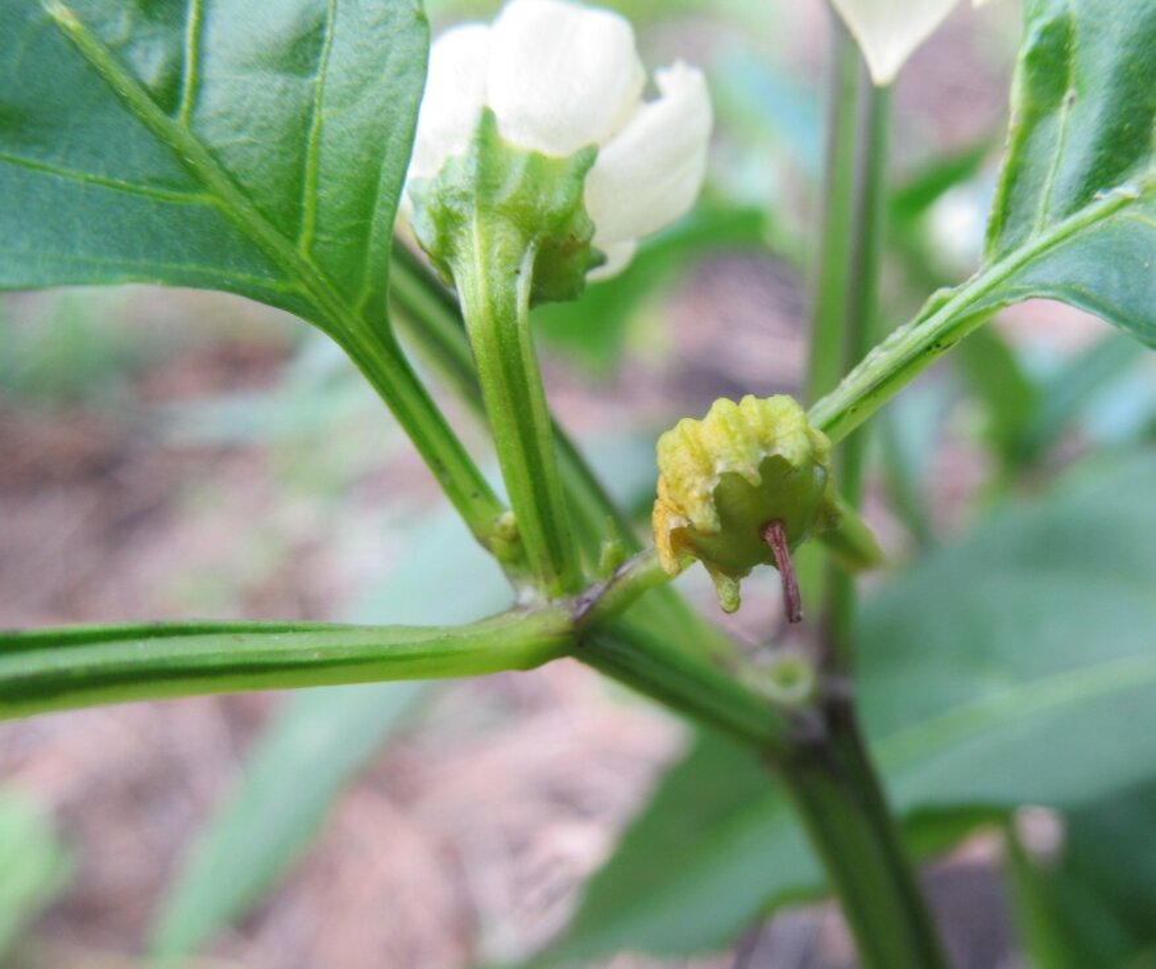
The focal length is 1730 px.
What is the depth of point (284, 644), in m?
0.06
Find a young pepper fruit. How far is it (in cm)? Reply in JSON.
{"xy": [742, 491], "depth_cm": 5.6}
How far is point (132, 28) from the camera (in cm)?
6.1
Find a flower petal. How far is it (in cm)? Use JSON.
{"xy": [653, 161], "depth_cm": 6.7}
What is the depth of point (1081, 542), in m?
0.12
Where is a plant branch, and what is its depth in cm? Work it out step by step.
Pixel: (518, 406)
Endpoints: (476, 219), (558, 593)
Size in pixels = sqrt((558 - 476)^2 + (593 - 219)^2) = 383 px
Physical size: about 1.4 cm
Distance from the camera = focal length * physical size / size in pixels = 1730 * 1.4 / 383 = 6.3 cm
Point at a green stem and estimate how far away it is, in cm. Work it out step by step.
Pixel: (860, 338)
Endpoints: (838, 670), (865, 69)
Size in pixels = sqrt((865 - 838)^2 + (670 - 69)^2) = 602 px
Physical size: about 3.1 cm
Distance from the camera = focal length * physical size / size in pixels = 1730 * 3.1 / 602 = 8.9 cm
